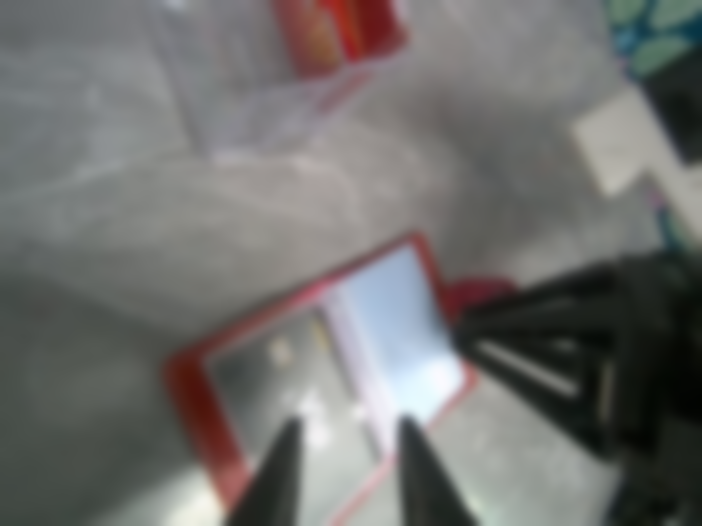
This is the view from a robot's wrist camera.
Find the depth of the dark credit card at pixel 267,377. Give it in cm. The depth is 14.5 cm.
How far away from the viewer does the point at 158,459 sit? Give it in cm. Somewhere near 12.2 cm.
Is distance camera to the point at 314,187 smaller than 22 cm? Yes.
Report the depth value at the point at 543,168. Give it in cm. About 31.2 cm.
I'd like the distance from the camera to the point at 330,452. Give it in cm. Estimated at 15.5 cm.
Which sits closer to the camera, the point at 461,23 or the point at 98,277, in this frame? Going with the point at 98,277.
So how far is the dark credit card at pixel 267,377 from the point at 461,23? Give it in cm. Best guess: 32.7 cm.
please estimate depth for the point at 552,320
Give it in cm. It's about 12.7 cm away.
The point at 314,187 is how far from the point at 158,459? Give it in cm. That's roughly 14.1 cm.
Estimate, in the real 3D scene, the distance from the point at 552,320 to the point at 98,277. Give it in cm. Just about 19.1 cm.
